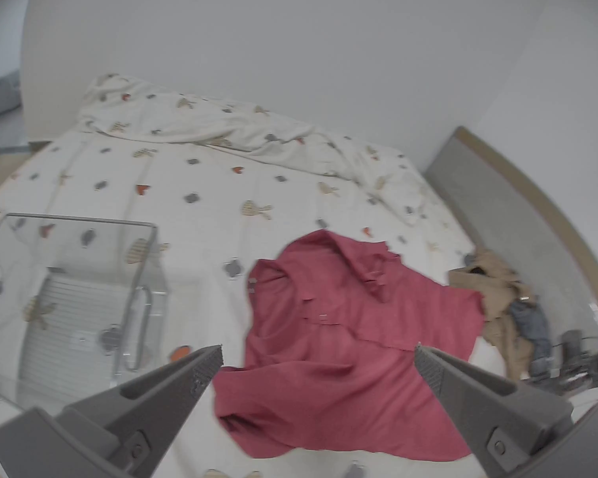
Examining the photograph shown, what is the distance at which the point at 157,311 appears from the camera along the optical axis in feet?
0.928

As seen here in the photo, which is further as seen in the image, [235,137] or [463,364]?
[235,137]

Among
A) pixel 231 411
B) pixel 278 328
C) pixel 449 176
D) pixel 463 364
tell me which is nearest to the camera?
pixel 463 364

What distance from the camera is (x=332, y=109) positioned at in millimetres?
937

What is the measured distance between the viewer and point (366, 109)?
0.940 metres

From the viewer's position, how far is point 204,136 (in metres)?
0.637

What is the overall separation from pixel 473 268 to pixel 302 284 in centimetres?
59.2

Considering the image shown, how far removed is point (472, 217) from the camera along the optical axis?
34.39 inches

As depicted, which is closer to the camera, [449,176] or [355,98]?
[355,98]

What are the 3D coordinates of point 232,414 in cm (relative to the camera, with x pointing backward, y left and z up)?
(-18.8, 8.3, -20.5)

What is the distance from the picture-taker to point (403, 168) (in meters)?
0.754

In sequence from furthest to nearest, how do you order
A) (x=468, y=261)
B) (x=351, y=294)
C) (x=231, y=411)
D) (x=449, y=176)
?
(x=449, y=176) > (x=468, y=261) > (x=351, y=294) > (x=231, y=411)

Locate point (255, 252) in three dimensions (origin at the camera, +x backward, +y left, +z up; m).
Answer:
(-0.424, 0.091, -0.028)

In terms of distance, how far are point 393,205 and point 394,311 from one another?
43.1 cm

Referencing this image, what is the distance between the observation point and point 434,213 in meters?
0.868

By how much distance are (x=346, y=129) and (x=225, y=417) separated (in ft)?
3.942

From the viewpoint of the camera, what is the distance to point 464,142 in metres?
0.949

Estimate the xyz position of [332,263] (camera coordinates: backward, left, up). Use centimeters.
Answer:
(-43.9, -7.3, -5.3)

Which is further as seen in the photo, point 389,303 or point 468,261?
point 468,261

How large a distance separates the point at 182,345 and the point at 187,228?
24.1cm

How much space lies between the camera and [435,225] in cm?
78.5

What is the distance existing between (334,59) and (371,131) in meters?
0.427

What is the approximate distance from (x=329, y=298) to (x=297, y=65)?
1008 mm
